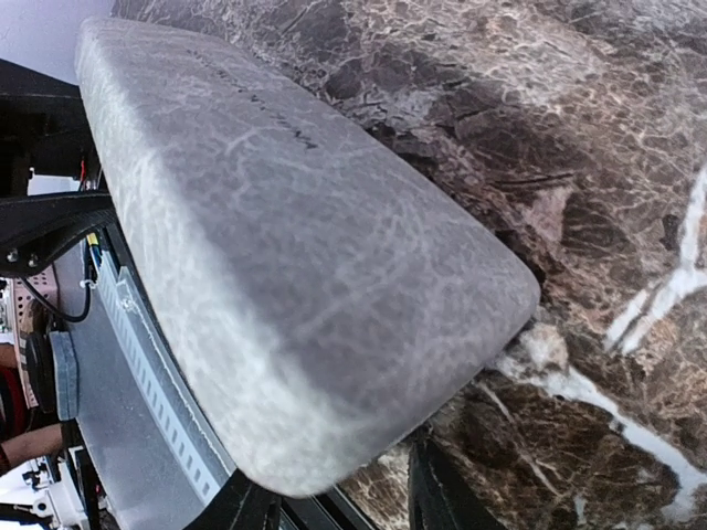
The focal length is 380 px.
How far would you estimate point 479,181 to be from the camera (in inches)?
3.89

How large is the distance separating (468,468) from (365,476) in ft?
0.14

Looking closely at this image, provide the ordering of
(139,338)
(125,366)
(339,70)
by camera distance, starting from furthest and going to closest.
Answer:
(125,366)
(139,338)
(339,70)

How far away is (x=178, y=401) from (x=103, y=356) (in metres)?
0.18

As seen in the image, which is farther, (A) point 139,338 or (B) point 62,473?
(B) point 62,473

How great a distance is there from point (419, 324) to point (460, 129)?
0.268 feet

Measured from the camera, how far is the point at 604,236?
78 millimetres

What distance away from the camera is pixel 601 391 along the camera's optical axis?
0.257ft

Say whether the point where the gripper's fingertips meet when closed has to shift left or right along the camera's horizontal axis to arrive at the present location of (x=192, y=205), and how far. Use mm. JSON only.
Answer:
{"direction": "left", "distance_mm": 16}

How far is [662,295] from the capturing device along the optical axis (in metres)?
0.07

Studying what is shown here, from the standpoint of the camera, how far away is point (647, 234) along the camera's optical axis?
71mm

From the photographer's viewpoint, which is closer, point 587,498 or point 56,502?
point 587,498

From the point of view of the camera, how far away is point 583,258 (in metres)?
0.08

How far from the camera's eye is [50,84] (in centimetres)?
11.6

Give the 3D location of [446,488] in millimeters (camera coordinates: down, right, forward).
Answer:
(46, 21, 67)

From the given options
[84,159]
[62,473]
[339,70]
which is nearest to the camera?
[339,70]

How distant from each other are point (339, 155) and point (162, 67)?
4.5cm

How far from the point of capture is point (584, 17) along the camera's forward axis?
7.4 centimetres

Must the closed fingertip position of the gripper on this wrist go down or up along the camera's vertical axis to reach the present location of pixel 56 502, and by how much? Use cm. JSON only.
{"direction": "down", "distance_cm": 46.5}

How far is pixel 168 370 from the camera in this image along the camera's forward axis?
219 mm

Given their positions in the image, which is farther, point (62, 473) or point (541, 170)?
point (62, 473)

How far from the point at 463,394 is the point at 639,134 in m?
0.09

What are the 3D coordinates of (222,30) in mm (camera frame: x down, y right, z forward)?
(-134, -69, 179)

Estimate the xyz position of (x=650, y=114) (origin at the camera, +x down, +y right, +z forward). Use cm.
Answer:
(-3.8, 7.6, 6.7)

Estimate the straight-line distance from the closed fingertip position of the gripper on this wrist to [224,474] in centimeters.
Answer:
13.1

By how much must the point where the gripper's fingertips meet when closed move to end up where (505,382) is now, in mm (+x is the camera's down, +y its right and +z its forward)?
(-19, 45, 2)

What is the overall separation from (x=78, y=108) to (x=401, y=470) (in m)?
0.21
